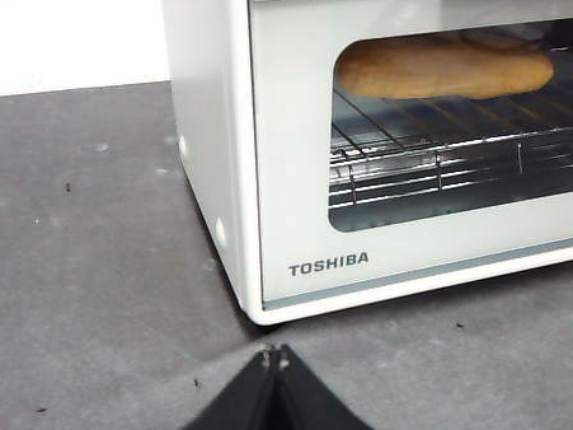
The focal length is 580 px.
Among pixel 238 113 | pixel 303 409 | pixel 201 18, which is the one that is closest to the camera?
pixel 303 409

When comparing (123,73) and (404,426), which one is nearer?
(404,426)

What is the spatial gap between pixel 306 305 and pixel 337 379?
3.9 centimetres

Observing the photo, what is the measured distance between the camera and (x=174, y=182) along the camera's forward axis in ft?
1.550

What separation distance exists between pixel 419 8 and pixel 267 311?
0.479 feet

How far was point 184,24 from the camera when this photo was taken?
0.975ft

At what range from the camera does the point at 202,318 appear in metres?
0.320

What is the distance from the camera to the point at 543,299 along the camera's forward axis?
333 millimetres

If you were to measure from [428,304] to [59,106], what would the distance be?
1.591 ft

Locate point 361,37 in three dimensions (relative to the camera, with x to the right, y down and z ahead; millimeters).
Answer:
(28, -67, 222)

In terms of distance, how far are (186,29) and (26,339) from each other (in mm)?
184

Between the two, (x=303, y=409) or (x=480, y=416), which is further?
(x=480, y=416)

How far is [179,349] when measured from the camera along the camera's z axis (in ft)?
0.983

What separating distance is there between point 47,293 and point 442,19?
26.3 cm

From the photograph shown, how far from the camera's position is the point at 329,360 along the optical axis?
0.291 meters

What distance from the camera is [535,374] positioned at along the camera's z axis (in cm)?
28.1

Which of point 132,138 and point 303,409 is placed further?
point 132,138

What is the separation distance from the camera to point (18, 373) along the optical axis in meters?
0.285

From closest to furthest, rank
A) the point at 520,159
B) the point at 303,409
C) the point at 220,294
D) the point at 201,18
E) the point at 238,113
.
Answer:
1. the point at 303,409
2. the point at 238,113
3. the point at 201,18
4. the point at 220,294
5. the point at 520,159

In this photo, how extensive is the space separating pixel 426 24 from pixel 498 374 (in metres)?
0.168

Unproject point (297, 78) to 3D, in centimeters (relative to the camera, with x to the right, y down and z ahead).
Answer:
(0.4, -5.1, 22.1)

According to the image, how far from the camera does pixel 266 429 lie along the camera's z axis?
100mm

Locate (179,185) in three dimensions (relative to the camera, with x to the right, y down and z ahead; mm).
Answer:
(-87, -24, 467)
